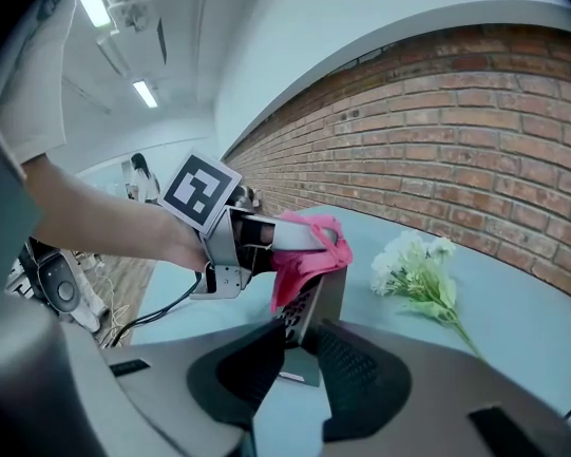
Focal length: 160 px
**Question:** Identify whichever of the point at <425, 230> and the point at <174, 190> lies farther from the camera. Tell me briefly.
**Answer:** The more distant is the point at <425, 230>.

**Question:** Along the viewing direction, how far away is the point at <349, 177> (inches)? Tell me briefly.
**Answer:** Estimated at 26.5 inches.

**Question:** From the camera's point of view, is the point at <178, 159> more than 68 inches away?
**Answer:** Yes

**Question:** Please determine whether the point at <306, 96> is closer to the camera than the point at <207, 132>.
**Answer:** Yes

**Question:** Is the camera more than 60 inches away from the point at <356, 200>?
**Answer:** No

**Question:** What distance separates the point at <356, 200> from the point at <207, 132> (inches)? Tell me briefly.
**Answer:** Looks like 171.4 inches.

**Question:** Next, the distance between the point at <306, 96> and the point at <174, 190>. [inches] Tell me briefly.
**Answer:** approx 38.7 inches

